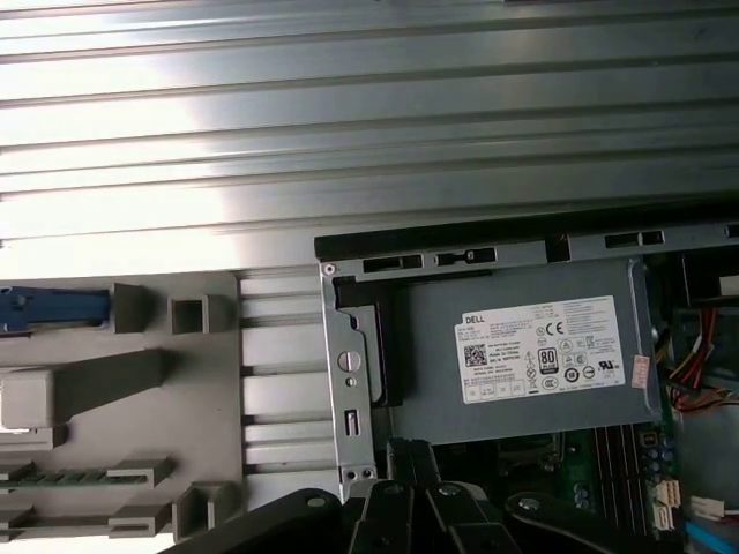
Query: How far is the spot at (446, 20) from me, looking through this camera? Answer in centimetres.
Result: 38.4 centimetres
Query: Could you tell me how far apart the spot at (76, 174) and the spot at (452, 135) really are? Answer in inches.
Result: 12.5 inches
